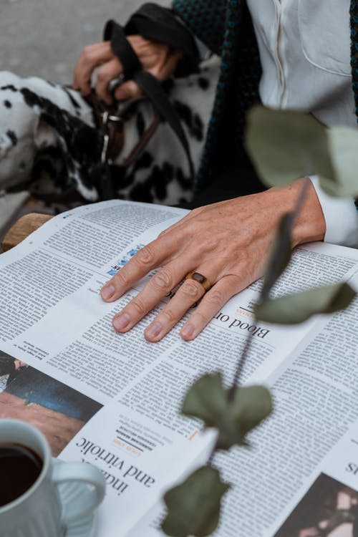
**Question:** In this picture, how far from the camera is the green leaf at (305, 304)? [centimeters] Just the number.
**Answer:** 55.2

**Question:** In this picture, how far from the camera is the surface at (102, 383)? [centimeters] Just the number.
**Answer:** 80.5

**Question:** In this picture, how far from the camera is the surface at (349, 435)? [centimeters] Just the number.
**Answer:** 75.2

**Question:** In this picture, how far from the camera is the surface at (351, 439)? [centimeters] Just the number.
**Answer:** 75.0

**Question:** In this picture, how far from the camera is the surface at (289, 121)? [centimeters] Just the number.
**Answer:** 53.8

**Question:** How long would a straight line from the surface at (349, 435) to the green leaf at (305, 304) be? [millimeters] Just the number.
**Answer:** 238

